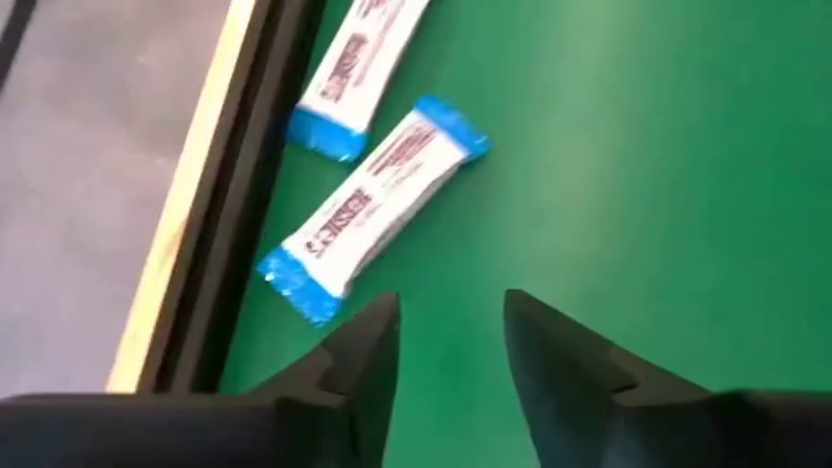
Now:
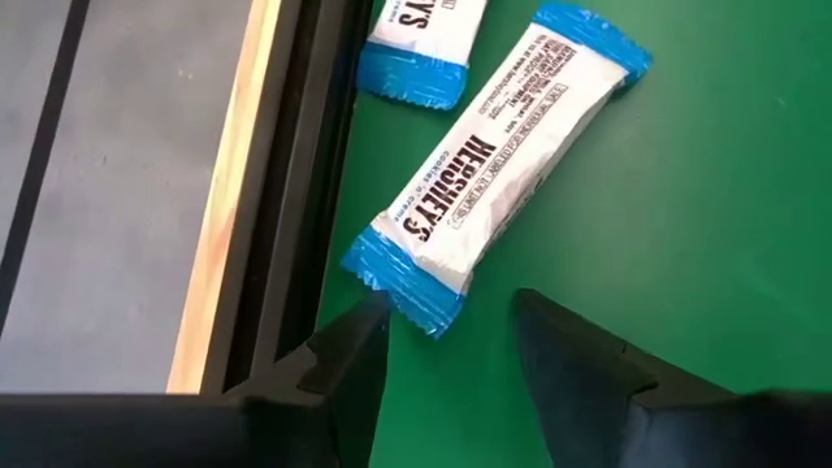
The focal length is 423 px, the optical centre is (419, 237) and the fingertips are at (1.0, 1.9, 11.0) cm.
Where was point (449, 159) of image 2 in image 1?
[340, 203]
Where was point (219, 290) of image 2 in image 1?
[168, 279]
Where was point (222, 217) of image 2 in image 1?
[175, 225]
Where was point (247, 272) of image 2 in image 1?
[190, 269]
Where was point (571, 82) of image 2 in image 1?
[428, 157]
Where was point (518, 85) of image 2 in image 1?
[395, 154]
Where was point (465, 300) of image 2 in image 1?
[343, 302]
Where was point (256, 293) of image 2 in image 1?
[195, 286]
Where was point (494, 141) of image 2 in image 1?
[372, 193]
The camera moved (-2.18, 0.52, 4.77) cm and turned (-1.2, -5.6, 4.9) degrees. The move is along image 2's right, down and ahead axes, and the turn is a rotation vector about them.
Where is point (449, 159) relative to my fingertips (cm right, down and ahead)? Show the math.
Same point in image 1: (340, 203)
Lens distortion: small
Without the rotation = (340, 203) rotated by (1.2, 5.6, -4.9) degrees = (379, 200)
Disparity in x = 379 − 449 = -70 px
Pixels from centre = 379 − 419 = -40 px
Depth = (focal length × move right − pixels from centre × move ahead) ÷ disparity = (423 × (-2.18) − (-40) × 4.77) ÷ (-70) = (-922.14 − (-190.8)) ÷ (-70) = -731.34 ÷ (-70) = 10.4 cm
Right of the camera = (x − centre x) × depth ÷ focal length = (449 − 419) × 10.4 ÷ 423 = 0.7 cm
Down from the camera = (y − centre y) × depth ÷ focal length = (159 − 237) × 10.4 ÷ 423 = -1.9 cm
From the fingertips = (right, down, depth) − fingertips = (0.7, -1.9, 10.4) − (1.0, 1.9, 11.0) = (-0.3, -3.8, -0.6) cm
Is that point where the fingertips would close? no
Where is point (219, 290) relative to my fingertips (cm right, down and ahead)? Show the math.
Same point in image 1: (168, 279)
Lens distortion: small
Without the rotation = (168, 279) rotated by (1.2, 5.6, -4.9) degrees = (225, 287)
Disparity in x = 225 − 219 = 6 px, too small to triangulate
Depth by eye ≈ 10.6 cm
Right of the camera = (x − centre x) × depth ÷ focal length = (219 − 419) × 10.6 ÷ 423 = -5.0 cm
Down from the camera = (y − centre y) × depth ÷ focal length = (290 − 237) × 10.6 ÷ 423 = 1.3 cm
From the fingertips = (right, down, depth) − fingertips = (-5.0, 1.3, 10.6) − (1.0, 1.9, 11.0) = (-6.0, -0.6, -0.4) cm
Is that point where the fingertips would close? no
